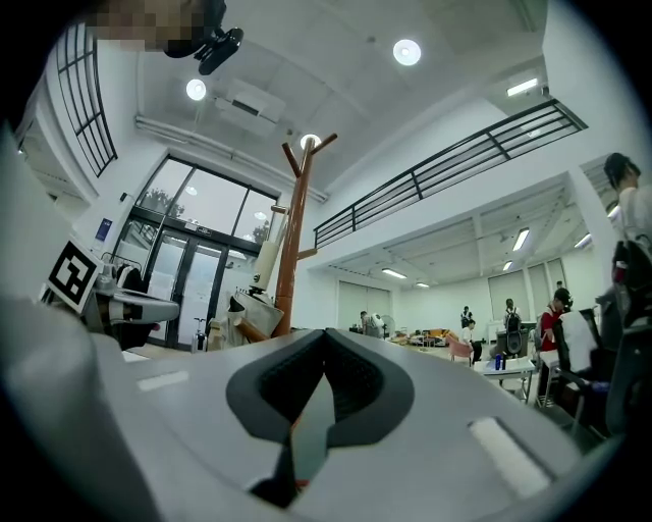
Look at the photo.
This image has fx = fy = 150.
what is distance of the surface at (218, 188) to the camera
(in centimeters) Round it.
318 centimeters

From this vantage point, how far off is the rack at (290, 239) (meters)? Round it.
0.30 meters

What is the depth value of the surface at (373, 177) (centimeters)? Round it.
316 centimeters

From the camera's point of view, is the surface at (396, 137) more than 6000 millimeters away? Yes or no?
No

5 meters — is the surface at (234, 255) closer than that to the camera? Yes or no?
Yes

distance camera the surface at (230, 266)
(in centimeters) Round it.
304 centimeters

